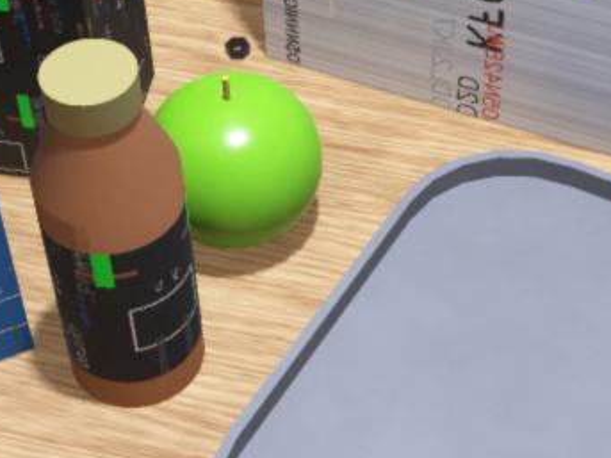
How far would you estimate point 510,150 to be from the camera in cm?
62.2

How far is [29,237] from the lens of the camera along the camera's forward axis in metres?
0.618

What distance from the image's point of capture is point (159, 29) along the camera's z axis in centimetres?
69.9

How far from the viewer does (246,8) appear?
0.707 meters

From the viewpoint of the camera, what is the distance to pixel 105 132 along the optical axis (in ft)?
1.559

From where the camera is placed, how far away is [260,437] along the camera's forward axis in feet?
1.795

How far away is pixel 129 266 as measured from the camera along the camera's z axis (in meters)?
0.506

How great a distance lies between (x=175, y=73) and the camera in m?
0.679

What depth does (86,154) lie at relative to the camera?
18.91 inches
